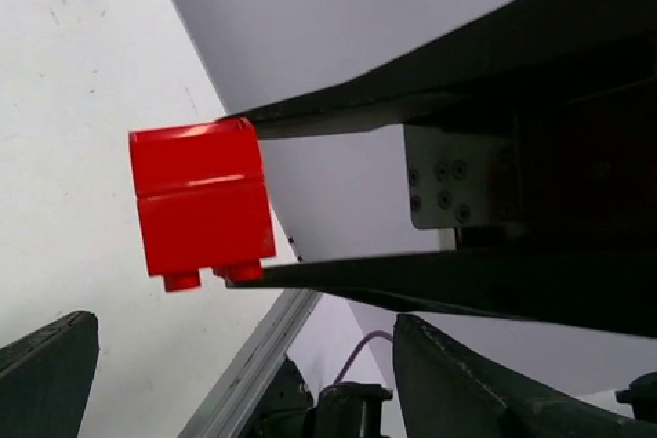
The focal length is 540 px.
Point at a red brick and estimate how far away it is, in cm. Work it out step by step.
Pixel: (200, 203)
Opposite edges: (191, 126), (213, 268)
Size in pixels = √((213 - 191)² + (268 - 126)²) = 144 px
True size ≈ 3.6 cm
Depth = focal length · true size / size in pixels = 540 · 3.6 / 144 = 13.5 cm
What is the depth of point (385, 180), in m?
0.690
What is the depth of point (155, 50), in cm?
58.1
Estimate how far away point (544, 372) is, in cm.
72.5
